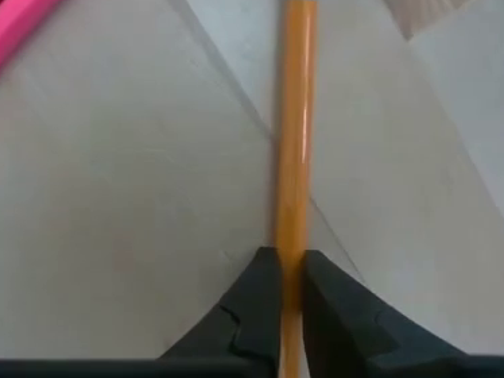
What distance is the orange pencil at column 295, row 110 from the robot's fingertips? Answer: 1.6in.
